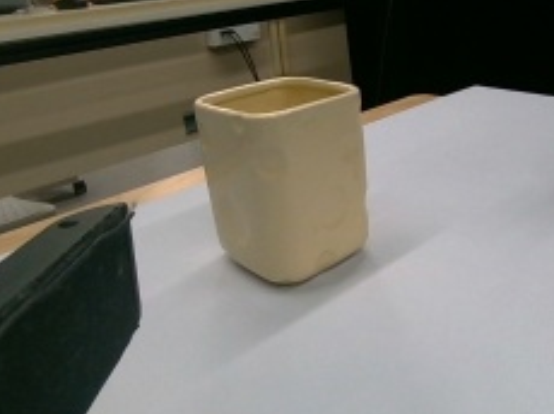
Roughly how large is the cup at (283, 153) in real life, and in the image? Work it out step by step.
Physical size ≈ 13.9 cm
Edges: (274, 78), (300, 283)
Apparent size = √((300 − 274)² + (283 − 78)²) = 207 px
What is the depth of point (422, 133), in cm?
56.8
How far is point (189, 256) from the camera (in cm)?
36.5
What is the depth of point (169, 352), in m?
0.273
